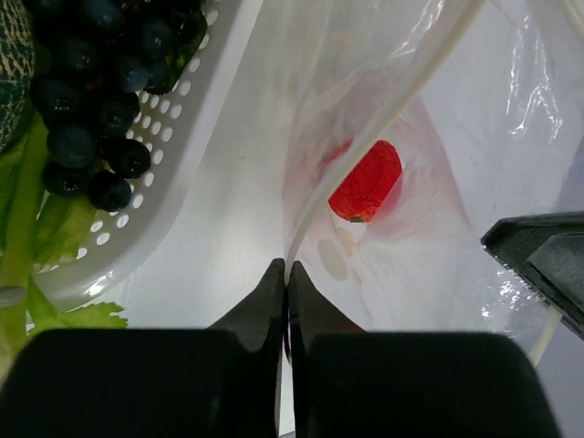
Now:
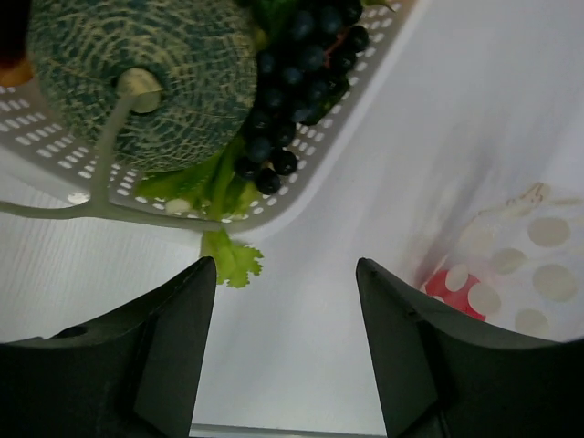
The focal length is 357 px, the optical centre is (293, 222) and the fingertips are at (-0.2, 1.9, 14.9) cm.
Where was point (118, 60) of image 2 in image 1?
out of view
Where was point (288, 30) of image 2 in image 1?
out of view
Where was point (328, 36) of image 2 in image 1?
out of view
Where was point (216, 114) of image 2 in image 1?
out of view
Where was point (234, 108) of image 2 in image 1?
out of view
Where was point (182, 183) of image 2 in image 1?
out of view
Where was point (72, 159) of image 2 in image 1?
out of view
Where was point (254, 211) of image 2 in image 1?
[96, 240]
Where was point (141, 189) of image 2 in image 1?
out of view
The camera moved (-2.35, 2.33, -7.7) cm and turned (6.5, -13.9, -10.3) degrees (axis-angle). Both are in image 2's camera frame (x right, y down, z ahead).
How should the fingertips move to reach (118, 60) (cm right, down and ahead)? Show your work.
Match in image 1: out of view, so can't triangulate
Depth ≈ 16.1 cm
Right of the camera = (x - centre x) · depth / focal length = (118 - 293) · 16.1 / 357 = -7.9 cm
Down from the camera = (y - centre y) · depth / focal length = (60 - 222) · 16.1 / 357 = -7.3 cm
Offset = (right, down, depth) - fingertips = (-7.9, -7.3, 16.1) - (-0.2, 1.9, 14.9) = (-7.7, -9.2, 1.2) cm
Between the fingers? no
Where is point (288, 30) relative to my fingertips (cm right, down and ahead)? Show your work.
Match in image 1: out of view, so can't triangulate
Depth ≈ 22.5 cm
Right of the camera = (x - centre x) · depth / focal length = (288 - 293) · 22.5 / 357 = -0.3 cm
Down from the camera = (y - centre y) · depth / focal length = (30 - 222) · 22.5 / 357 = -12.1 cm
Offset = (right, down, depth) - fingertips = (-0.3, -12.1, 22.5) - (-0.2, 1.9, 14.9) = (-0.1, -14.0, 7.6) cm
Between the fingers? no
